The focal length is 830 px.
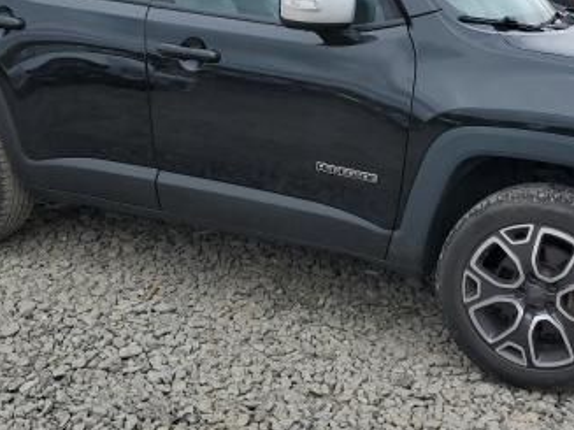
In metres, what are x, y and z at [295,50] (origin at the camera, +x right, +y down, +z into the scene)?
(0.03, -0.63, 3.14)

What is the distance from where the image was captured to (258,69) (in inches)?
126

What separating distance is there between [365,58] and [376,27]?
127mm

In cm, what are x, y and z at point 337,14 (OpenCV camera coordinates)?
(18, -71, 290)

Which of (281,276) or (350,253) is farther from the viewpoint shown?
(281,276)

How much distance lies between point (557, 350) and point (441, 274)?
50cm

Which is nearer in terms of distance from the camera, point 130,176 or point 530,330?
point 530,330

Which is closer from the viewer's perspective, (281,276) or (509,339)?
(509,339)

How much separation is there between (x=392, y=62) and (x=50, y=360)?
67.2 inches

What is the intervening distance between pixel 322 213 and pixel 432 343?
729 millimetres

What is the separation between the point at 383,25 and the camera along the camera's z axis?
120 inches

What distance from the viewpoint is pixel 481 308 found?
304cm

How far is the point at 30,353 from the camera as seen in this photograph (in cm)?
333

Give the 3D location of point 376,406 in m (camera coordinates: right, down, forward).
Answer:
(0.32, 0.68, 3.03)

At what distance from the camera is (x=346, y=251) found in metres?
3.27

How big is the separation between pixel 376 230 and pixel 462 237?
1.13 ft

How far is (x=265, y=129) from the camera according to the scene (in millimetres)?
3252

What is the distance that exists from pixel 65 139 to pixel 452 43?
1.75 m

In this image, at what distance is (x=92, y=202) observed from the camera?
3.80 meters

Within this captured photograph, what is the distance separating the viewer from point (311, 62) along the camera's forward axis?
3.12 metres

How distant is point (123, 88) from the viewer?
350cm
